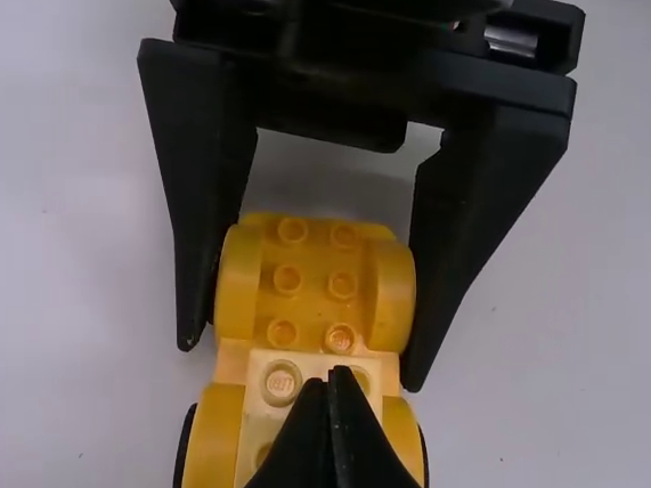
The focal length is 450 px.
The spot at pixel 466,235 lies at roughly 11 cm from the camera.
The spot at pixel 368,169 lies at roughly 18 cm from the camera.
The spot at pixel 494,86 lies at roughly 9 cm from the camera.
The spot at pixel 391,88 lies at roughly 10 cm from the camera.
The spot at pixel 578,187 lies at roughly 19 cm from the camera.
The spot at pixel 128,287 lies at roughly 14 cm from the camera.
